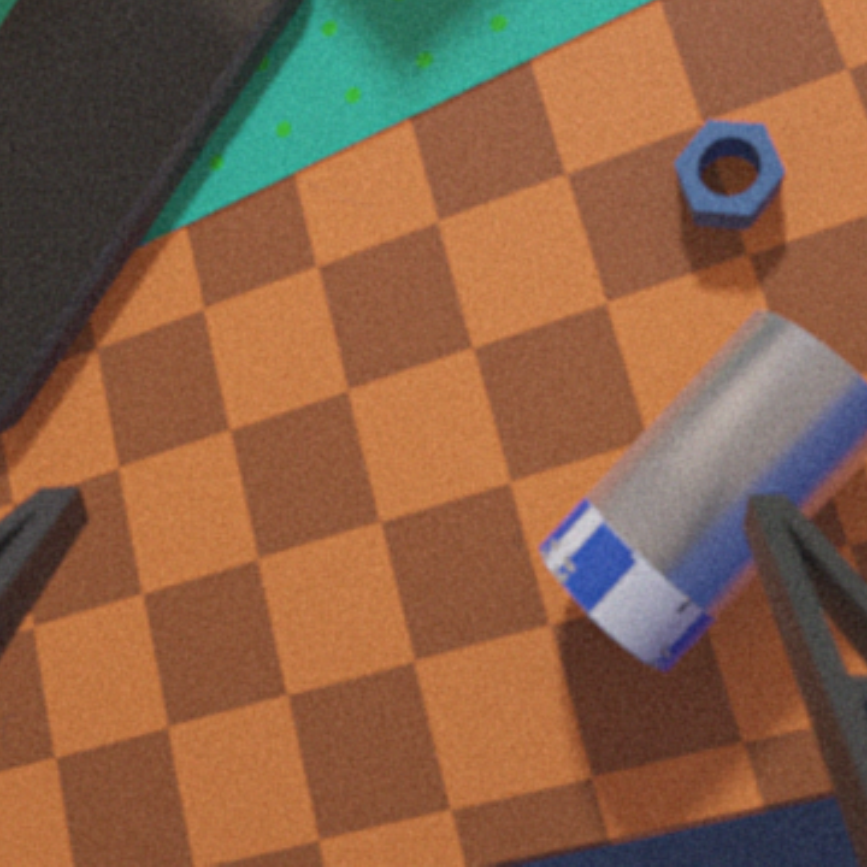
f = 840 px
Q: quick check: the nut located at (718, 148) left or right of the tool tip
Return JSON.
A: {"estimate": "right"}
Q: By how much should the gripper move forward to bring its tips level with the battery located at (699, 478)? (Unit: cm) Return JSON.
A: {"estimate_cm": 3.9}
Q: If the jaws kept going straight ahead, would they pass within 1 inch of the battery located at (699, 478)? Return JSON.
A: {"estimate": false}
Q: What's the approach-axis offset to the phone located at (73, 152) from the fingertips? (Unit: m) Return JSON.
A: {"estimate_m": 0.138}
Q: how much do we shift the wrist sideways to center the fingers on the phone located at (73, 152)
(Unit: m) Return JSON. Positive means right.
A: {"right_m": -0.099}
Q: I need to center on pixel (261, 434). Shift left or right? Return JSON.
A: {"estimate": "left"}
